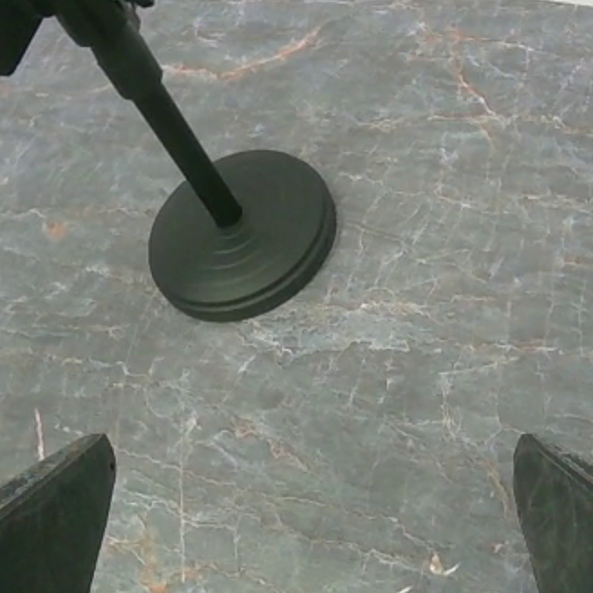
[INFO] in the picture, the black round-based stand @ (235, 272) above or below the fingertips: above
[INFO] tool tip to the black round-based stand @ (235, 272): 24.5 centimeters
